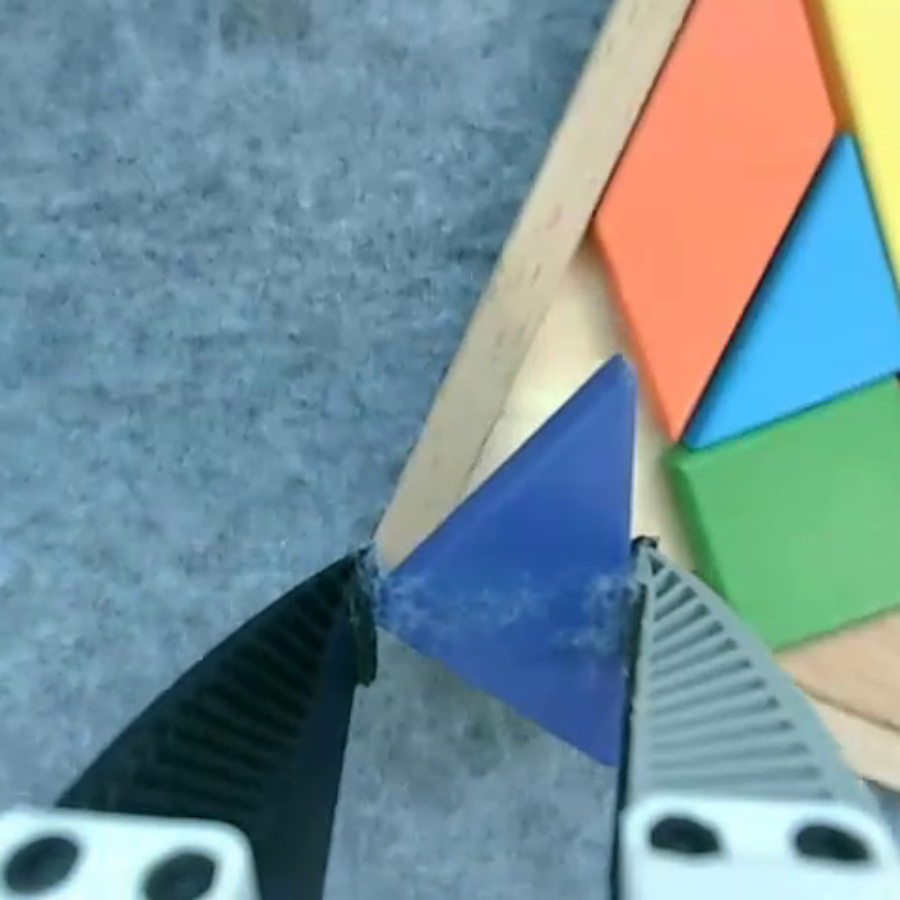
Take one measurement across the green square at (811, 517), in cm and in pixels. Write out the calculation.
Physical size ≈ 3.4 cm
Endpoints: (780, 422), (846, 623)
Size in the image = √((846 − 780)² + (623 − 422)²) = 212 px
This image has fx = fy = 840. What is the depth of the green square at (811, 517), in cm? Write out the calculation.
Depth = focal length × physical size ÷ size in the image = 840 × 3.4 ÷ 212 = 13.5 cm
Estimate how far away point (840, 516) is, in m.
0.128
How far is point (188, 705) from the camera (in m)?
0.093
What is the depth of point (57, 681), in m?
0.148
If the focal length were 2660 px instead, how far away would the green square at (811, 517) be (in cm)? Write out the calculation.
Depth = focal length × physical size ÷ size in the image = 2660 × 3.4 ÷ 212 = 42.7 cm
